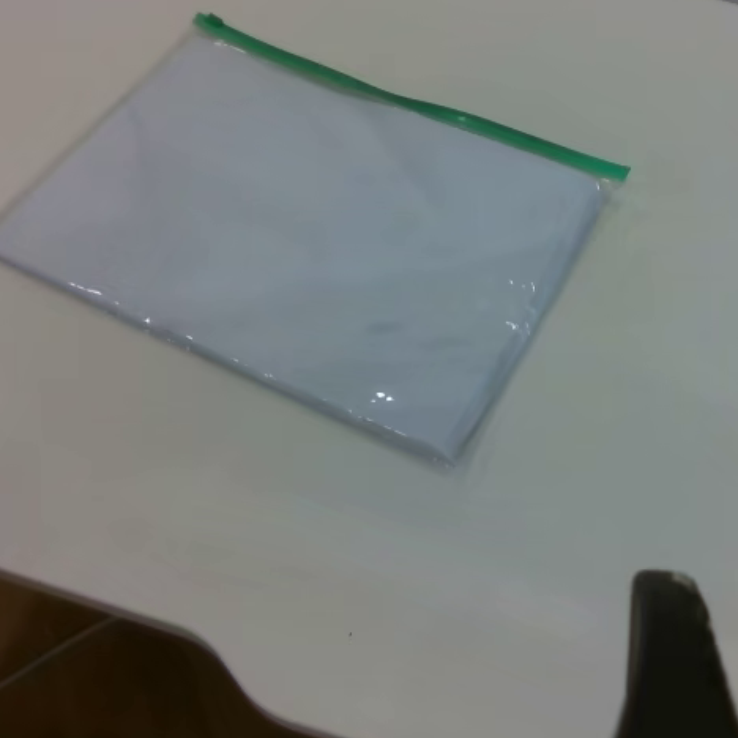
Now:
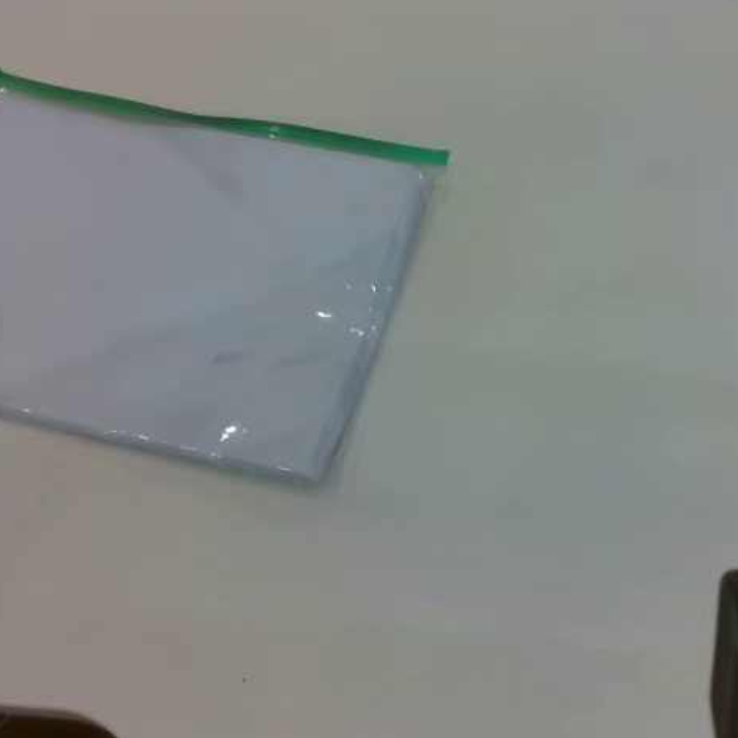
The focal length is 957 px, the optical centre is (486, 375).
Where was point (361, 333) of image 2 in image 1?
[515, 327]
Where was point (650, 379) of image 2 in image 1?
out of view
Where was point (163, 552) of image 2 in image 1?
[296, 498]
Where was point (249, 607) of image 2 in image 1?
[367, 567]
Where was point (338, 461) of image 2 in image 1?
[472, 445]
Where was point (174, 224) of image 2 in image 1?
[357, 193]
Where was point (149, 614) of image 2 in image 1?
[274, 553]
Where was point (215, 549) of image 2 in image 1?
[344, 505]
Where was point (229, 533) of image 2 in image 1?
[360, 493]
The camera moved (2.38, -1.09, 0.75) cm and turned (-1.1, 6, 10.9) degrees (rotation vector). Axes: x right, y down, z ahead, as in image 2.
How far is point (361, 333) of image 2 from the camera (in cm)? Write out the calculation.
Same point in image 1: (515, 327)
Lens distortion: small
Corrected for the turn = (515, 327) rotated by (1.1, -6, -10.9) degrees = (404, 313)
Parallax in x = 404 - 361 = 43 px
Pixels from centre = 404 - 486 = -82 px
Depth = (focal length * move right - pixels from centre * move ahead) / parallax = (957 * 2.38 - (-82) * 0.75) / 43 = (2277.66 - (-61.5)) / 43 = 2339.16 / 43 = 54.4 cm
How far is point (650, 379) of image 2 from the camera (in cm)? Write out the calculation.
Same point in image 1: out of view, so can't triangulate
Estimated depth: about 54.2 cm
